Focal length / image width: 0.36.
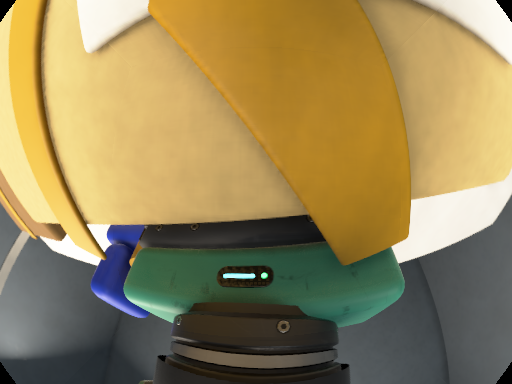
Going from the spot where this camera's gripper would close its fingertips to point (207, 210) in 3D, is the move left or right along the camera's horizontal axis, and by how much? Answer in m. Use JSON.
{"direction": "left", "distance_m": 0.016}

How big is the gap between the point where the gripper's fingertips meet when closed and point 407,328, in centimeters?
213.8

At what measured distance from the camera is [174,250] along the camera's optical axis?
0.228 feet

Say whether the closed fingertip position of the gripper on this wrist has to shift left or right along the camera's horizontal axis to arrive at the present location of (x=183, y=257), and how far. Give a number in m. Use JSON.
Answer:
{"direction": "left", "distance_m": 0.034}

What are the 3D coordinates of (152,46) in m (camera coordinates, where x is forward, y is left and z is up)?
(0.017, 0.014, 0.020)

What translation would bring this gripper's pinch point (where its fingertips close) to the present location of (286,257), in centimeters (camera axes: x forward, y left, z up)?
(-10.3, -0.5, -5.2)

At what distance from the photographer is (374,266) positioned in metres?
0.049

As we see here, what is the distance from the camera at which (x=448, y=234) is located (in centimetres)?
29.7

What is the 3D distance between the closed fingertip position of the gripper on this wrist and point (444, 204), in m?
0.377

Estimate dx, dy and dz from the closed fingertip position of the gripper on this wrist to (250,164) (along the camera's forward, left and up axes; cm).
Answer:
(-13.2, 0.7, -2.5)

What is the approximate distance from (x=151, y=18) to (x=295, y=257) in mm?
69

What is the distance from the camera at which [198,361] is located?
0.032 metres

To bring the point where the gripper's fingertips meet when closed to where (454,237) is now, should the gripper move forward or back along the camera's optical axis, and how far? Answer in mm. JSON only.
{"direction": "forward", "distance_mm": 148}

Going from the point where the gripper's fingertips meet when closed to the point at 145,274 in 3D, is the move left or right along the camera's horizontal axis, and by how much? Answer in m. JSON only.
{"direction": "left", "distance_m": 0.050}

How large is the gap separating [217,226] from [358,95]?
70 mm

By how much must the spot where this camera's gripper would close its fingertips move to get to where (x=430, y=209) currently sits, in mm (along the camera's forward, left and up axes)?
(77, -325, -63)

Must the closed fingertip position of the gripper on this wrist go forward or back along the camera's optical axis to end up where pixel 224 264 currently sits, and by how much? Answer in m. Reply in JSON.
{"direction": "back", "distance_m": 0.101}

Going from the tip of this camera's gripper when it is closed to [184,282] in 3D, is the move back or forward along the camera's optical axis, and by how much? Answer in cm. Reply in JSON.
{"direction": "back", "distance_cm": 10.5}

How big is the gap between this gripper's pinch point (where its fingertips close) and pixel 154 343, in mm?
2295
